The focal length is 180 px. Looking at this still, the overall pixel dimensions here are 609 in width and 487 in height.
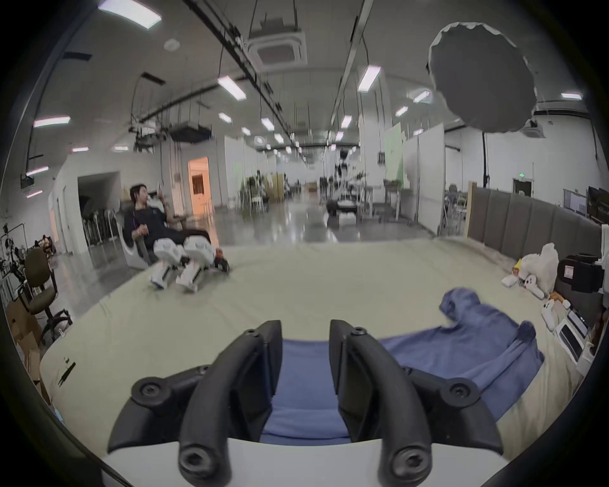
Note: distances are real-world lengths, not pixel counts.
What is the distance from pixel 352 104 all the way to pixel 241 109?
415.1 centimetres

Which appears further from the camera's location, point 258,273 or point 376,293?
point 258,273

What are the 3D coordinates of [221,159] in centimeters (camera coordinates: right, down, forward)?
(-316.2, -321.8, 587.0)

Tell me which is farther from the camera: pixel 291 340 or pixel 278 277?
pixel 278 277

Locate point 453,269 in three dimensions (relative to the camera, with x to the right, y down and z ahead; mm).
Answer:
(627, 109, 586)

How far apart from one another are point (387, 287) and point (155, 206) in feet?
7.025

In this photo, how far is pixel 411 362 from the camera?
0.888 feet

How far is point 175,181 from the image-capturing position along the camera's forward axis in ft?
18.176

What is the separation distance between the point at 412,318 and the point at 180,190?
787.6 cm

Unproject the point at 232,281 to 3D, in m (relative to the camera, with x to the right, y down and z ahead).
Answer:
(-0.276, 0.142, 0.636)

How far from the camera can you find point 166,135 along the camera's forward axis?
468.6 cm

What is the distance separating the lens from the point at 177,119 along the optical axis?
4.444 m

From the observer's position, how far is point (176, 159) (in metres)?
5.370

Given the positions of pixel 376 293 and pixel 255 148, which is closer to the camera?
pixel 376 293

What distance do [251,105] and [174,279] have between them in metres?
7.146

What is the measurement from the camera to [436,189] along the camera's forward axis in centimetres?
223.7

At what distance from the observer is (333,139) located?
21.221 feet

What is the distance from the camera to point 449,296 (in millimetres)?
407

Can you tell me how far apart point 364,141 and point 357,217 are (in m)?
3.028

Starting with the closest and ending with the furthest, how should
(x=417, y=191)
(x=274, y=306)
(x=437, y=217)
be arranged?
(x=274, y=306) → (x=437, y=217) → (x=417, y=191)

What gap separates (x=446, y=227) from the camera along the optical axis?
3.056m

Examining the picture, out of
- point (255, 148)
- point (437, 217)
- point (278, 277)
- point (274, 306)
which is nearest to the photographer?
point (274, 306)

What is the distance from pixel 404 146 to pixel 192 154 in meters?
7.163
